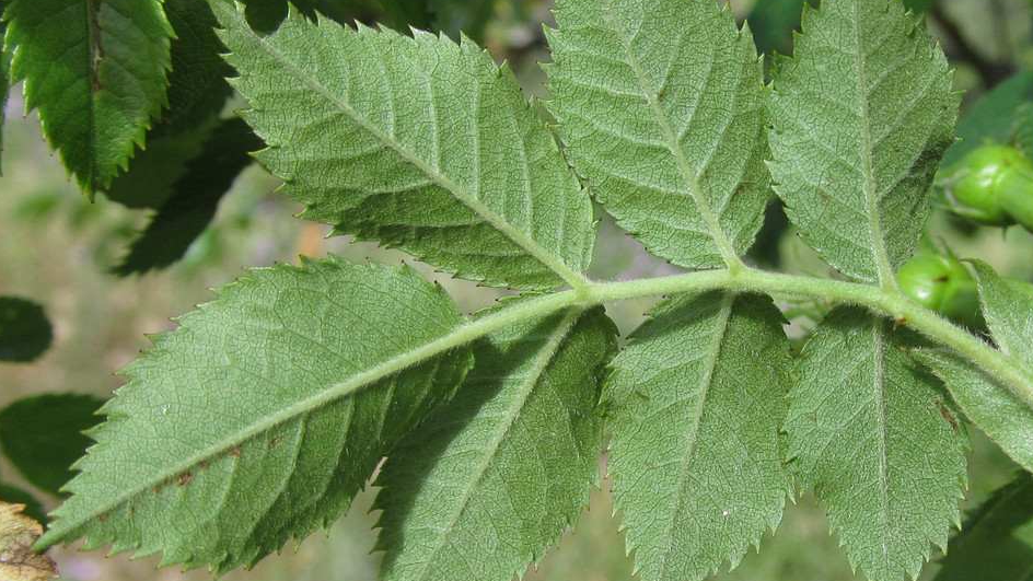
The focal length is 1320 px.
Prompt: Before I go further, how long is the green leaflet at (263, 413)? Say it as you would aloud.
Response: Three centimetres

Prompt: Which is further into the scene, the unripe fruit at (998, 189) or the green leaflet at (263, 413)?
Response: The unripe fruit

